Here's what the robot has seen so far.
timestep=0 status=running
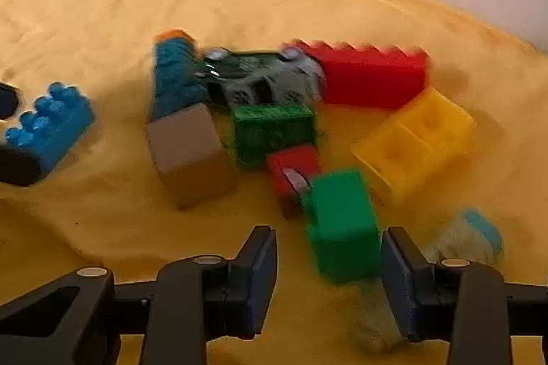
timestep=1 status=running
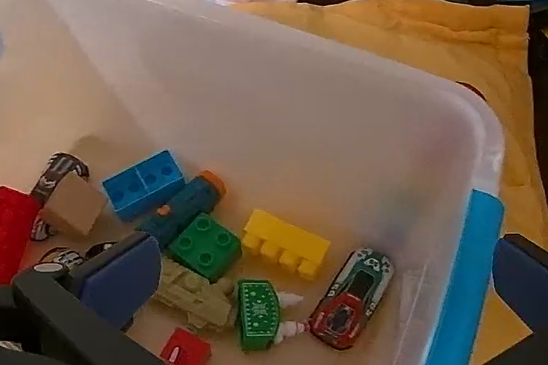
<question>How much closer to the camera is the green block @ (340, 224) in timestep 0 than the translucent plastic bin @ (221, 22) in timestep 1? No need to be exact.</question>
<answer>2 inches</answer>
